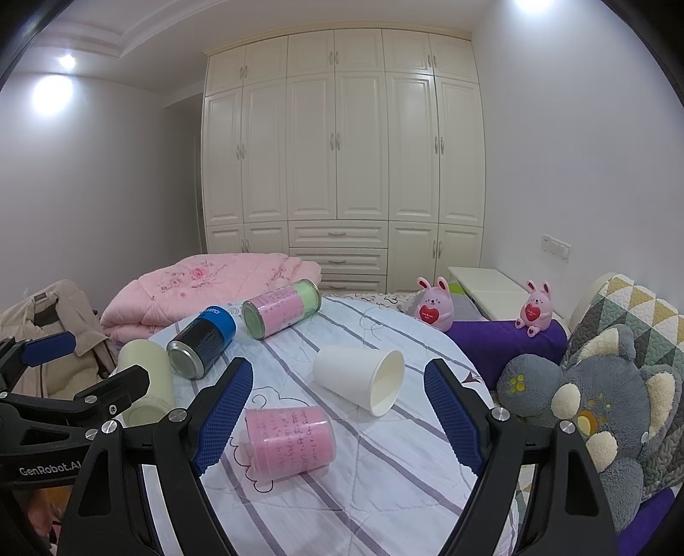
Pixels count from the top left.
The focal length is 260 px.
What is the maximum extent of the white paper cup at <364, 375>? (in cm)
Maybe 10.1 cm.
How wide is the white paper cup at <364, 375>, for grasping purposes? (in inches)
Around 2.3 in across.
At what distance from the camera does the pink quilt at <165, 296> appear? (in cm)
It's 94.4 cm away.
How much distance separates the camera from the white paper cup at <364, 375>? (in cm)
24.7 cm or so.
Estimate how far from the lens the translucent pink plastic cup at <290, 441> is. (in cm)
Maybe 17.9 cm.
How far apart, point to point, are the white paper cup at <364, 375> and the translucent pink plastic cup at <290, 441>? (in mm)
About 98 mm, straight-line.
